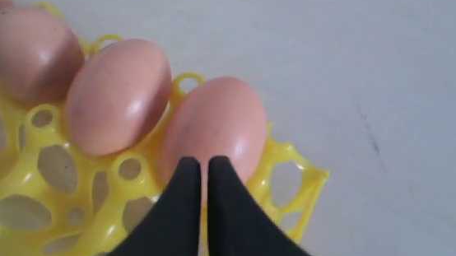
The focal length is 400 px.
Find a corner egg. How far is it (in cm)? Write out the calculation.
Position in the image: (220, 118)
Endpoints: (171, 116), (259, 159)
Span in the image = sqrt((259 - 171)^2 + (159 - 116)^2) = 98 px
Real span ≈ 4.1 cm
Distance from the camera = focal length * real span / span in the image = 400 * 4.1 / 98 = 16.7 cm
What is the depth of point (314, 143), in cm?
23.5
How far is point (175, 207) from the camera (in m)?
0.088
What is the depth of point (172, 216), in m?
0.084
